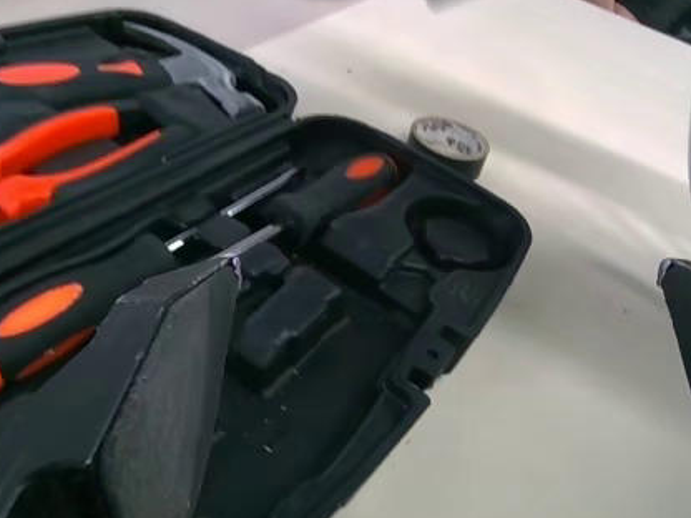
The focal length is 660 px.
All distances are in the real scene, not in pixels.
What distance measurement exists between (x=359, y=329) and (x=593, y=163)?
248 mm

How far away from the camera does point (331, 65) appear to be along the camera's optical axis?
43.4 cm

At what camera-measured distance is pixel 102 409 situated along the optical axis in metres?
0.063

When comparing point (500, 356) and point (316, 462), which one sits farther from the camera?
point (500, 356)

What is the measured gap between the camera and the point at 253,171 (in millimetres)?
303

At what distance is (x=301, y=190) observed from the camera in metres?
0.306

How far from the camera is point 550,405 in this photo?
0.262 m

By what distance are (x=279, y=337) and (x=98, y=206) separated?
9.0 cm

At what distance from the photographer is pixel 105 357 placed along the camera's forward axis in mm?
70

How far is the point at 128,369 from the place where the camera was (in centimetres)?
6.7

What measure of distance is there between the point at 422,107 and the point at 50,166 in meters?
0.232

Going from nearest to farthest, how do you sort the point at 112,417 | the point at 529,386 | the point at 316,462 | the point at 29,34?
the point at 112,417 → the point at 316,462 → the point at 529,386 → the point at 29,34

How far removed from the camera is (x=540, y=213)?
368mm

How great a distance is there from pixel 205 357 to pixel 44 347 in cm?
15.2

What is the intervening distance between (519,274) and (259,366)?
0.151 m

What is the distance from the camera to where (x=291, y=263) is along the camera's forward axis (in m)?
0.283

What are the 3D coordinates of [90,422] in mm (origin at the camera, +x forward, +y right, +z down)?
(62, -23, 15)

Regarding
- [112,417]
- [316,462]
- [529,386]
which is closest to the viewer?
[112,417]

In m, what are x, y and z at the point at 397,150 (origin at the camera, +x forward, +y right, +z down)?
(0.330, 0.027, -0.055)

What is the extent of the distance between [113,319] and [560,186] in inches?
14.11

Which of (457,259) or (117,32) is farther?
(117,32)

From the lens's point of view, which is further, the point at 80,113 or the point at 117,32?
the point at 117,32

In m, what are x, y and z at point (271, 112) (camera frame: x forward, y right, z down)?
(0.323, -0.036, -0.072)
